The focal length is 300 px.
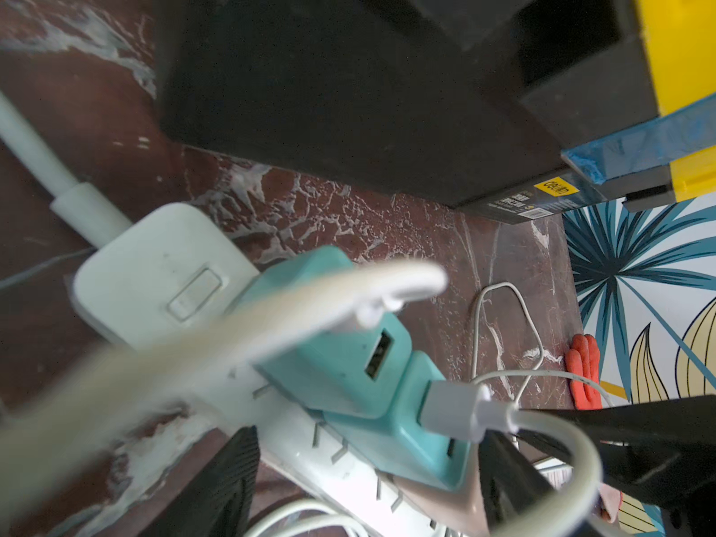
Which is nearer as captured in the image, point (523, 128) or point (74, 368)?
point (74, 368)

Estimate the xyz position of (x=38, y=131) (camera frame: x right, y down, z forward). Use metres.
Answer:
(-0.100, -0.040, 0.097)

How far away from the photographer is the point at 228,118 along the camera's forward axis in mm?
103

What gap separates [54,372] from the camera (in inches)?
3.56

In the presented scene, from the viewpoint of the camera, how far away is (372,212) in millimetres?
192

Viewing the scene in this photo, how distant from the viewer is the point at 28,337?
0.09 metres

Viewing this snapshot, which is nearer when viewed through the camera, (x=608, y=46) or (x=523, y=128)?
(x=608, y=46)

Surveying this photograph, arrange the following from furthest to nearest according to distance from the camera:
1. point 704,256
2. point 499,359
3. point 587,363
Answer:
point 704,256 > point 587,363 > point 499,359

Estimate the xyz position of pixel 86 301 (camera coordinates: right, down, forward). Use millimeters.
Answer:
(-69, 8, 78)

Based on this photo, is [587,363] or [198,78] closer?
[198,78]

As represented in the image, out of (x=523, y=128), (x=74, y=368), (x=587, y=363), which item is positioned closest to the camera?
(x=74, y=368)

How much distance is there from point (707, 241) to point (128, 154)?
658 millimetres

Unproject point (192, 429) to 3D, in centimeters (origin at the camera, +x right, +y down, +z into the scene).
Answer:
(-5.9, 5.4, 11.0)

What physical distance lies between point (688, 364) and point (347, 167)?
58.8cm

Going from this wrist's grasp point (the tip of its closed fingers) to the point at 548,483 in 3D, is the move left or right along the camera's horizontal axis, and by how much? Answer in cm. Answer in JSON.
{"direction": "right", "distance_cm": 4.1}

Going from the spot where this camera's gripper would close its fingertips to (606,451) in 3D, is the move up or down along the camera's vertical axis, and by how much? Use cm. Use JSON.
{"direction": "down", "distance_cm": 3.4}

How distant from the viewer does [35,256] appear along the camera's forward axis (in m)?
0.09

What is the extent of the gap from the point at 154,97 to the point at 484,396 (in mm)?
154

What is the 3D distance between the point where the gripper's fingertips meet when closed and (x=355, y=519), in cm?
5.3

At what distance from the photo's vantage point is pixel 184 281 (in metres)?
0.10

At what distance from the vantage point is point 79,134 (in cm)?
10.3

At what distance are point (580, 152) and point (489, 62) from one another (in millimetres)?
70

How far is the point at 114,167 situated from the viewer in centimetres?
10.8

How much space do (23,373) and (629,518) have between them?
0.74 meters

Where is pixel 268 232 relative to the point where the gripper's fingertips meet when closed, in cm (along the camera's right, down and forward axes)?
(-4.5, -6.6, 4.7)

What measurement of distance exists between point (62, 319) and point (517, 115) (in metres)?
0.17

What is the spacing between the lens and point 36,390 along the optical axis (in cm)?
8.8
